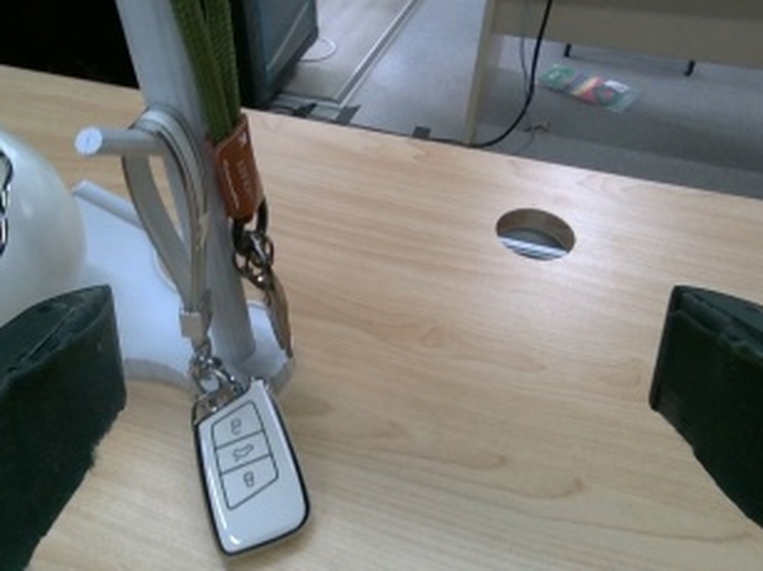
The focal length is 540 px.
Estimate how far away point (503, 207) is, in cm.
36.1
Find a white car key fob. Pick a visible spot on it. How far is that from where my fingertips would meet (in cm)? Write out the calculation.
Where the fingertips would meet: at (384, 314), depth ≈ 11.2 cm
White car key fob: at (249, 467), depth ≈ 21.4 cm
Forward = object depth − fingertip depth = 21.4 − 11.2 = 10.2 cm
Right of the fingertips ≈ -4.5 cm
Down from the fingertips ≈ 6.9 cm
Straight-line distance = √(forward² + right² + down²) = √(10.2² + (-4.5)² + 6.9²) = 13.1 cm
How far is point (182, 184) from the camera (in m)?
0.178
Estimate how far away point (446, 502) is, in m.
0.227
